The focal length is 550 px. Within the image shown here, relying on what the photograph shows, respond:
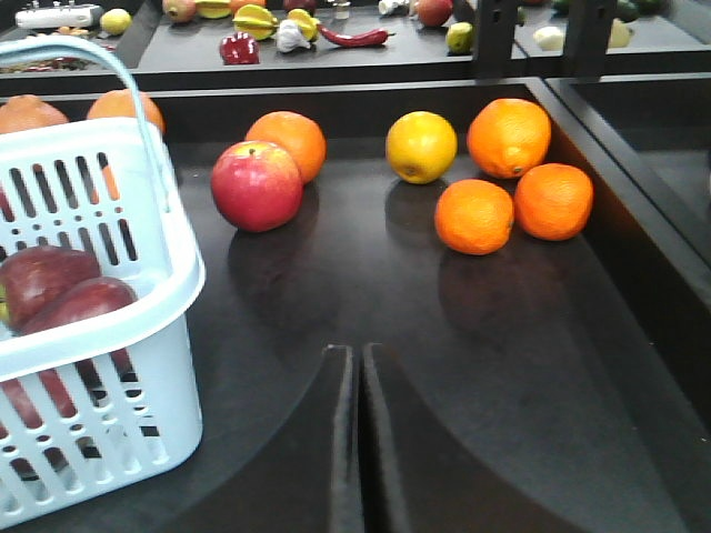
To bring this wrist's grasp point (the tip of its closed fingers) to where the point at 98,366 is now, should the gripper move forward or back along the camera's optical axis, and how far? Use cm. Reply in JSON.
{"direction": "forward", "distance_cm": 15.7}

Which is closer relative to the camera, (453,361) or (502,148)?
(453,361)

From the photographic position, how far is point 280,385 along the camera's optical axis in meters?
0.418

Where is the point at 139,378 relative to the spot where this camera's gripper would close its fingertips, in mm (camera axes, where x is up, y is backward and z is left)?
(-37, -178, 116)

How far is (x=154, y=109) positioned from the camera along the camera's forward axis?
0.735 metres

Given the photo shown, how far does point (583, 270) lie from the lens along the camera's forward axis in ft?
1.717

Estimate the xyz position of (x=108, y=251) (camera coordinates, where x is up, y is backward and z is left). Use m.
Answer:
(0.001, -0.522, 0.232)

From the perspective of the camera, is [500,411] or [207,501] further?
[500,411]

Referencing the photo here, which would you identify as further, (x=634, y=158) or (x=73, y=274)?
(x=634, y=158)

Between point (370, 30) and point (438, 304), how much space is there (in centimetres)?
95.9

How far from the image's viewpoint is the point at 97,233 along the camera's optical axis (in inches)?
19.43

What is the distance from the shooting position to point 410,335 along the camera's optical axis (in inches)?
18.03

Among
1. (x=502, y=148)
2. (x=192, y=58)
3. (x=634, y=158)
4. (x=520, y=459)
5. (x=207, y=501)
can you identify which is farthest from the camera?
(x=192, y=58)

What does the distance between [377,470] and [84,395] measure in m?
0.257

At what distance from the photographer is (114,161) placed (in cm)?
46.8

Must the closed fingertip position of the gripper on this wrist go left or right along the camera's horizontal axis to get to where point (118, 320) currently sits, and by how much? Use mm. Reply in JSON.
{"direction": "left", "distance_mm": 111}

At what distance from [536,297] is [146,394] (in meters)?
0.335

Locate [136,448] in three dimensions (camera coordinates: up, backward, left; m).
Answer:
(-0.116, -0.330, 0.130)

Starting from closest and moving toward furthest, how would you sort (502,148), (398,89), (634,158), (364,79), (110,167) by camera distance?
(110,167) < (634,158) < (502,148) < (398,89) < (364,79)

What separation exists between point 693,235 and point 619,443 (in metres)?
0.186

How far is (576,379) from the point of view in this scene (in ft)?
1.363

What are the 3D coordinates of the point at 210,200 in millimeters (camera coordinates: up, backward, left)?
(62, -664, 175)

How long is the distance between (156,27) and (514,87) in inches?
39.06

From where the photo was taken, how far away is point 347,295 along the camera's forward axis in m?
0.504

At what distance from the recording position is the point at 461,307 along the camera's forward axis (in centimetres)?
48.6

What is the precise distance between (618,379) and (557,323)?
0.067 meters

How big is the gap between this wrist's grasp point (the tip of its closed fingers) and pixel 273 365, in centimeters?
32.7
